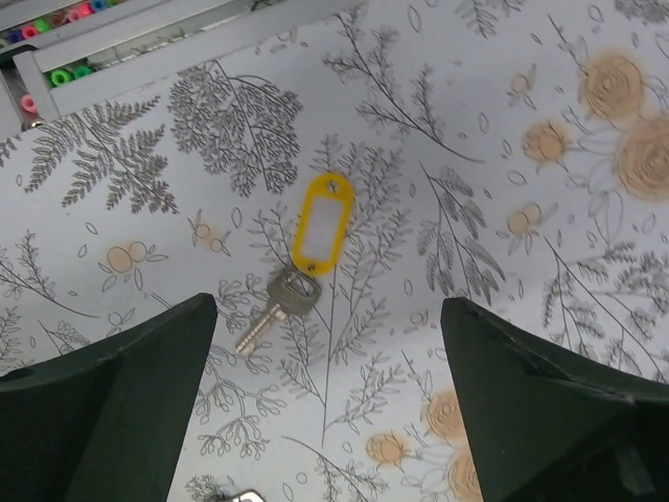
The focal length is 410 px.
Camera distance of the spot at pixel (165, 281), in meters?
0.198 m
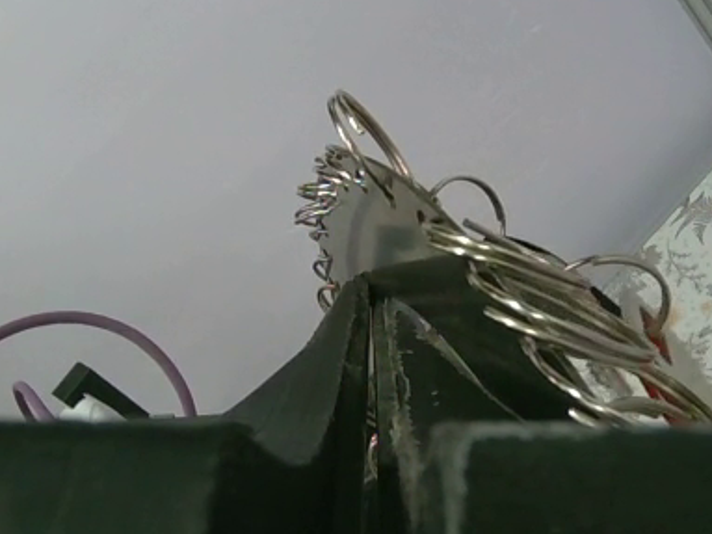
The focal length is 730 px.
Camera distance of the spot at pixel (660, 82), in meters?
0.919 m
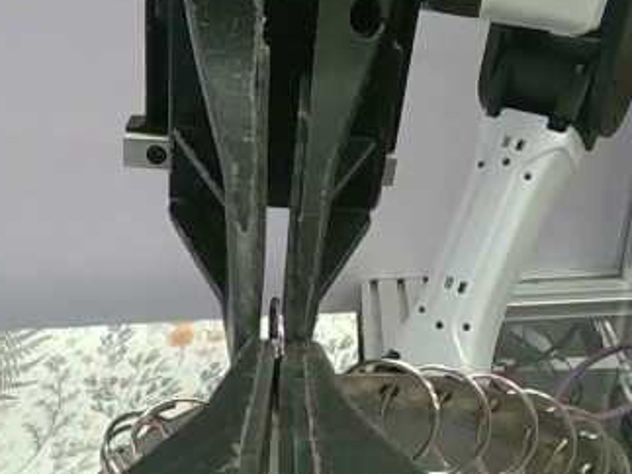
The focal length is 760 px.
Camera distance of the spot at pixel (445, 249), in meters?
0.535 m
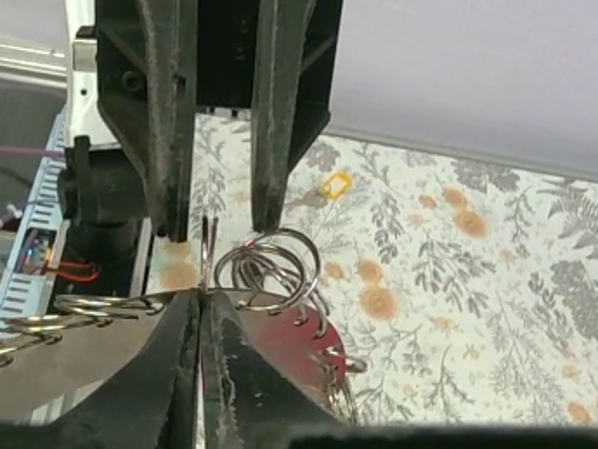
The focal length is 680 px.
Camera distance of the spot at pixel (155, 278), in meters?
0.649 m
